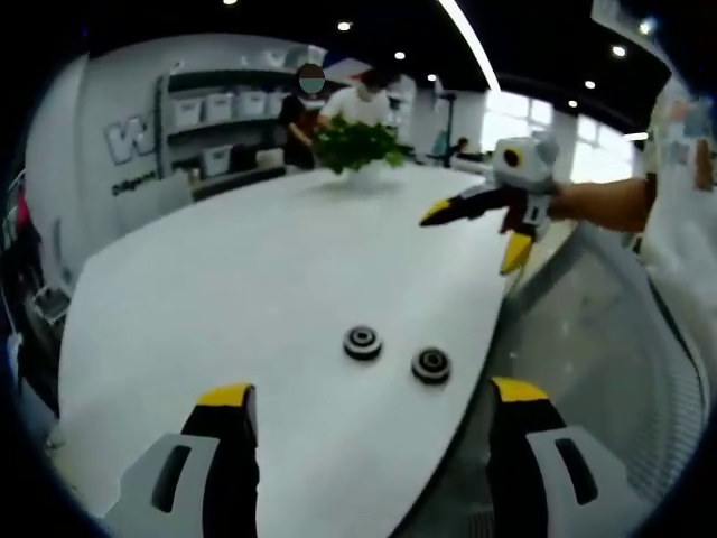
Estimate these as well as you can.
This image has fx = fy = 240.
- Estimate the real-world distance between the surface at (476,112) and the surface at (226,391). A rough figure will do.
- 515cm
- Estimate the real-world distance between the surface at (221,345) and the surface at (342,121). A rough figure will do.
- 89cm
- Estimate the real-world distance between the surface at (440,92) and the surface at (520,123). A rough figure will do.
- 292cm
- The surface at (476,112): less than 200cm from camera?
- No
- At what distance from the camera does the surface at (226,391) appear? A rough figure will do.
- 9cm
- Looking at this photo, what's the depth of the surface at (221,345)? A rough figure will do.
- 26cm
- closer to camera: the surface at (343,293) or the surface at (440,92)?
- The surface at (343,293)
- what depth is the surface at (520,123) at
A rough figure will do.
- 309cm
